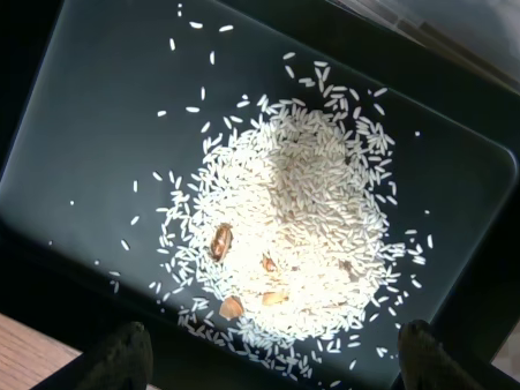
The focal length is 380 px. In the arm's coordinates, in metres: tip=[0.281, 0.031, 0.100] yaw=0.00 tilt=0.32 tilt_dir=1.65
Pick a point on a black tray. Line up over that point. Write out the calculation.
Black tray: pixel (497, 169)
Where the gripper would land: (274, 245)
Offset right in the picture ≈ 0.115 m
Offset up in the picture ≈ 0.042 m
Picture right, in the arm's axes = (cos(yaw), sin(yaw)) = (cos(0.00), sin(0.00)) = (1.000, 0.000)
Picture up, in the arm's axes = (-sin(yaw), cos(yaw)) = (0.000, 1.000)
Move = offset right × picture right + offset up × picture up = 0.115 × (1.000, 0.000) + 0.042 × (0.000, 1.000) = (0.115, 0.042) m
Goal = tip + move = (0.281, 0.031) + (0.115, 0.042) = (0.396, 0.073) m
Length of the move = √(0.115² + 0.042²) = 0.122 m
Lined up to begin with (within 0.02 m)? 0.122 ≥ 0.02, so no
